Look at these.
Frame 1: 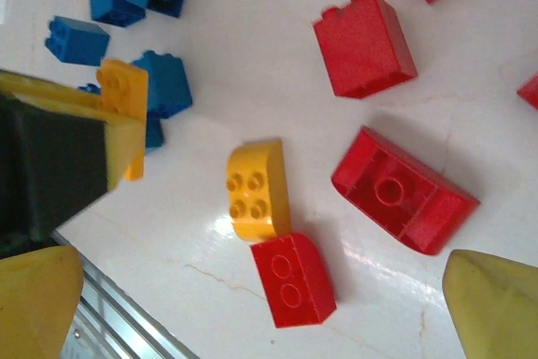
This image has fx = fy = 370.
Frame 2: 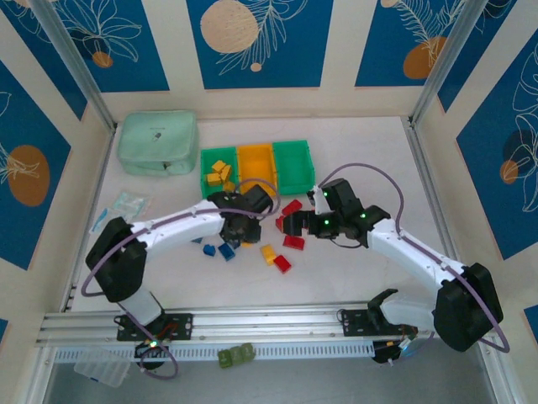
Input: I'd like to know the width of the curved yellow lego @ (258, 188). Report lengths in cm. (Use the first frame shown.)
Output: Maybe 3.6 centimeters.
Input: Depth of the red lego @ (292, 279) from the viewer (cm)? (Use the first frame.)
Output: About 19.9 centimeters from the camera.
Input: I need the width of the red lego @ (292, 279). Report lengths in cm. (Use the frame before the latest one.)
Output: Somewhere near 3.7 centimeters.
